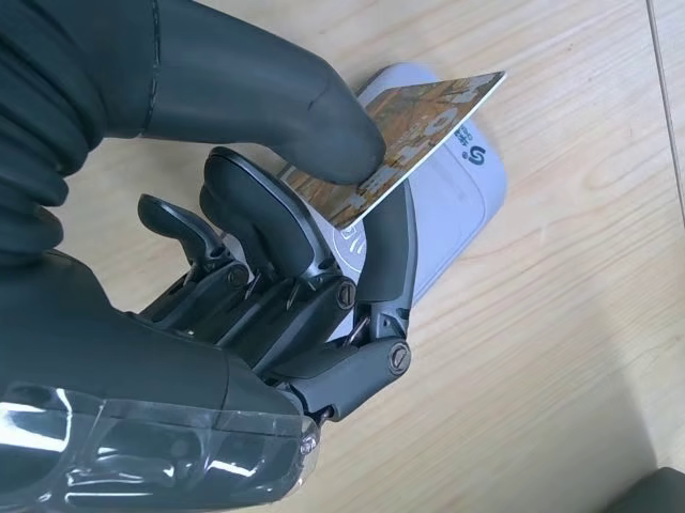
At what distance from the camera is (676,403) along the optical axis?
344mm

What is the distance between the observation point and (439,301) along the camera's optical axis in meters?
0.26

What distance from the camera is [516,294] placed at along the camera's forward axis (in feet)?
0.90

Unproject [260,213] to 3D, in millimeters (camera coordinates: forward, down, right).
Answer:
(130, -12, -22)

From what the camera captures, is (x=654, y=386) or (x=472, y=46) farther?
(x=654, y=386)

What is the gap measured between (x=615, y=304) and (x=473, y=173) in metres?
0.17

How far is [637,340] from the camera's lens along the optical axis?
316 millimetres

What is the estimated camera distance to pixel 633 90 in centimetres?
27.5

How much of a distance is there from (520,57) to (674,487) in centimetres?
32.7

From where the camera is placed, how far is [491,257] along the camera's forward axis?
0.867ft

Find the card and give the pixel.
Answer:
(405, 135)

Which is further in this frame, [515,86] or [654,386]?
[654,386]

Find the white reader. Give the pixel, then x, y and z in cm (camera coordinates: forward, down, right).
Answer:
(456,197), at (21.5, -2.8, 5.4)

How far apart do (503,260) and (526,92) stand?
96 millimetres

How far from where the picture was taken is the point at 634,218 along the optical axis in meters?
0.29

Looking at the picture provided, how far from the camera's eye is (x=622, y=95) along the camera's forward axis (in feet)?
0.90

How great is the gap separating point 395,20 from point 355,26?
0.02m

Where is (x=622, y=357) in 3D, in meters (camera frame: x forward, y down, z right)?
(0.314, 0.073, 0.201)
